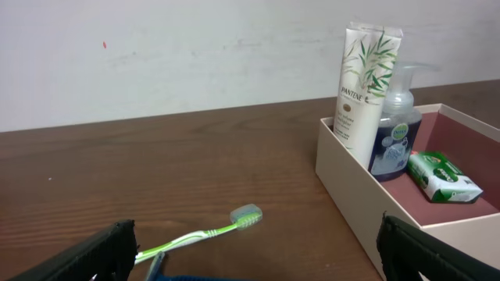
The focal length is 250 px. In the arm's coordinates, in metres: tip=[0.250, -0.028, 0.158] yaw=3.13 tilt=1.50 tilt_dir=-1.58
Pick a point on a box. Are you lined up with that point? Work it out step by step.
Box: at (454, 133)
Where the gripper would land if lowered vertically: below the picture
Error right in the picture ≈ 0.279 m
Error up in the picture ≈ 0.241 m
Picture right, in the arm's axes = (cos(yaw), sin(yaw)) = (cos(3.13), sin(3.13)) = (-1.000, 0.012)
Picture up, in the arm's axes = (-sin(yaw), cos(yaw)) = (-0.012, -1.000)
Move = error right × picture right + error up × picture up = 0.279 × (-1.000, 0.012) + 0.241 × (-0.012, -1.000) = (-0.282, -0.238) m
Goal = tip + move = (0.250, -0.028) + (-0.282, -0.238) = (-0.032, -0.266) m
Distance to move = √((-0.282)² + (-0.238)²) = 0.369 m
Lined up (within 0.02 m)? 0.369 ≥ 0.02, so no
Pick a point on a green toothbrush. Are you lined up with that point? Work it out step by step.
Green toothbrush: at (245, 215)
Where the gripper would land if lowered vertically: below the picture
Error right in the picture ≈ -0.012 m
Error up in the picture ≈ 0.163 m
Picture right, in the arm's axes = (cos(yaw), sin(yaw)) = (cos(3.13), sin(3.13)) = (-1.000, 0.012)
Picture up, in the arm's axes = (-sin(yaw), cos(yaw)) = (-0.012, -1.000)
Move = error right × picture right + error up × picture up = -0.012 × (-1.000, 0.012) + 0.163 × (-0.012, -1.000) = (0.010, -0.163) m
Goal = tip + move = (0.250, -0.028) + (0.010, -0.163) = (0.260, -0.191) m
Distance to move = √(0.010² + (-0.163)²) = 0.163 m
Lined up (within 0.02 m)? 0.163 ≥ 0.02, so no
